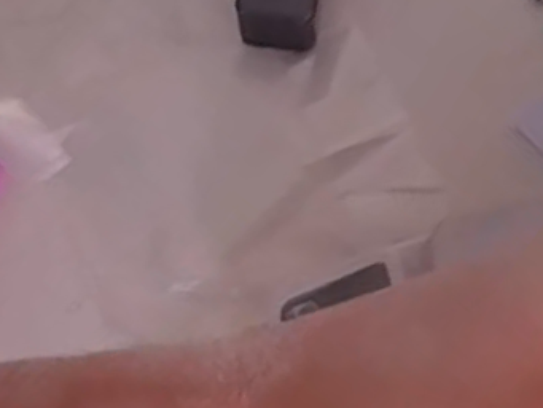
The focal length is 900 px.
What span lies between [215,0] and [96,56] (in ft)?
0.315

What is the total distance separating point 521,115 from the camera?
59.9 cm

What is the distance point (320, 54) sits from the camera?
625 mm

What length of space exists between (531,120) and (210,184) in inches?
8.69

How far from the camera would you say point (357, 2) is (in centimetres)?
63.8

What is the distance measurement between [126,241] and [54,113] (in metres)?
0.097

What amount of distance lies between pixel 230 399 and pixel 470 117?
0.414 m

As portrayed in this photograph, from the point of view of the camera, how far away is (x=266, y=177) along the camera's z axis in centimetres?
59.9

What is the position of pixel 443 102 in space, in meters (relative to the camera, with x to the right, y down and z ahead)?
(0.117, -0.068, 0.600)

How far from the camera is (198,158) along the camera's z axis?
2.002 feet

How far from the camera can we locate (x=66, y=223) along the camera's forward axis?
0.601 metres

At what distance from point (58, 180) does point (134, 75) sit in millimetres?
87

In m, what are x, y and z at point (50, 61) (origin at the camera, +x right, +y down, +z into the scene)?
(-0.151, -0.098, 0.621)

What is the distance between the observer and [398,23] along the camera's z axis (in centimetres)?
63.0

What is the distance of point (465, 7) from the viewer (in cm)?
62.8

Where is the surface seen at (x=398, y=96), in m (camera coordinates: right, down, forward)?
(0.087, -0.073, 0.606)

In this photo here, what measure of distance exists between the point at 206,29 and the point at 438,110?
6.93 inches

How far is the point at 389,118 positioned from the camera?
0.598m
